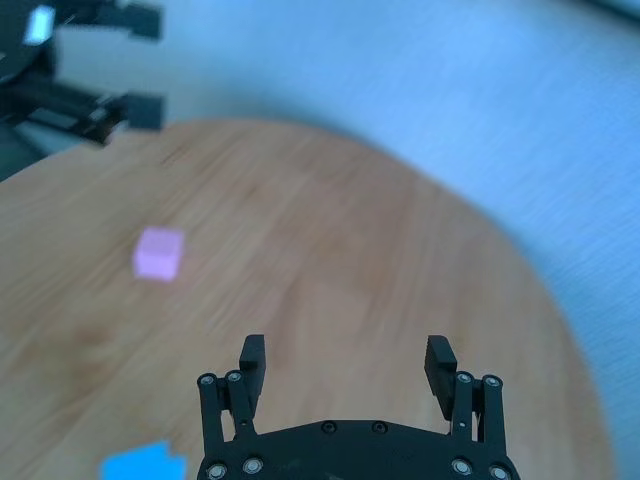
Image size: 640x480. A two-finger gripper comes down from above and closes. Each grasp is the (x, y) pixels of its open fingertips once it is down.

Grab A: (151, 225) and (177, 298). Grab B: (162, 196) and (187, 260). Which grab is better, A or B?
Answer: A

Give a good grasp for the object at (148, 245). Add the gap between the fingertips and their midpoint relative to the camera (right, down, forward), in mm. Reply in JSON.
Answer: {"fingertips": [[130, 256], [192, 265]], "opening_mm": 53, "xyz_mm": [-138, 16, 344]}

